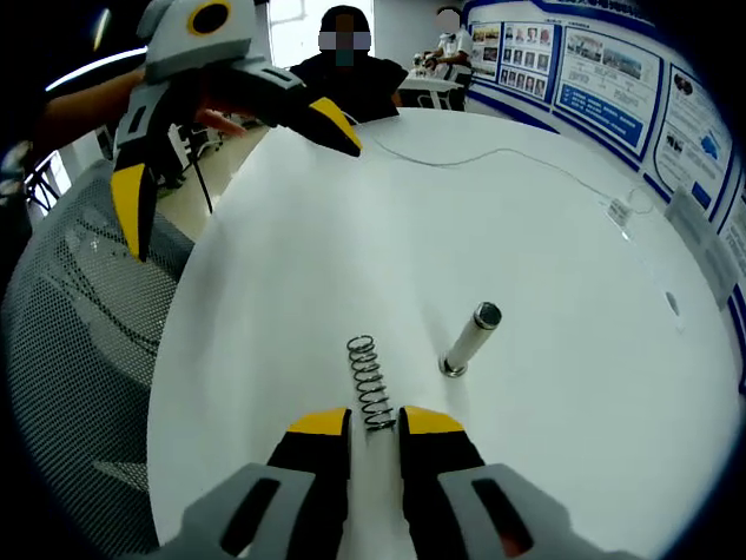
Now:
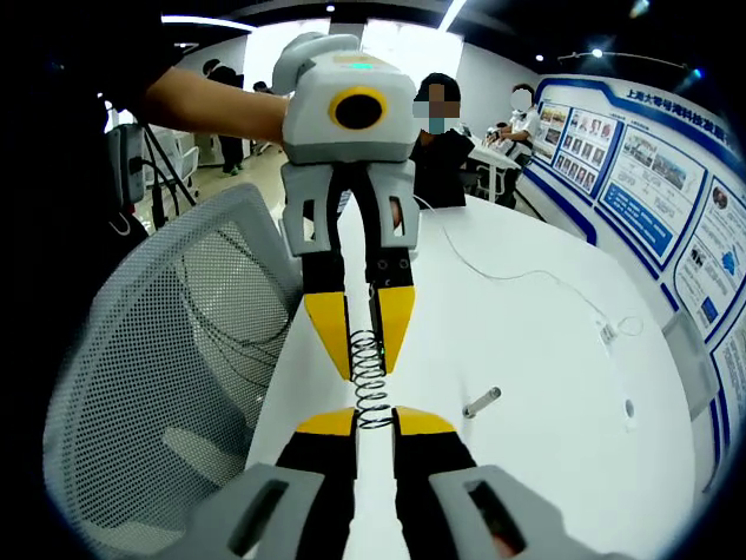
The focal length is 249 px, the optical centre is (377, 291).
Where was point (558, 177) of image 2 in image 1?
[506, 91]
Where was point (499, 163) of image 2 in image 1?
[438, 87]
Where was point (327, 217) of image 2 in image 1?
moved
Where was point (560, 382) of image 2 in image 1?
[585, 278]
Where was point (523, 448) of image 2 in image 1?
[566, 399]
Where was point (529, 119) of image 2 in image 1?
[460, 39]
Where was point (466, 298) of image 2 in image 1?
[410, 194]
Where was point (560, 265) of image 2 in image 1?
[531, 150]
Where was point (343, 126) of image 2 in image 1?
moved
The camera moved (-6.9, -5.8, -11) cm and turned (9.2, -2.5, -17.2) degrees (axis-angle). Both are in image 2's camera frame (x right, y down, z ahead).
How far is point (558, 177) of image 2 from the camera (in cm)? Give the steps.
Match in image 1: (506, 91)
Lens distortion: too large to triangulate
Estimated depth ≈ 254.1 cm
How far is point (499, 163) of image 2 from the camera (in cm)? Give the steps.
Match in image 1: (438, 87)
Lens distortion: too large to triangulate
Estimated depth ≈ 176.5 cm
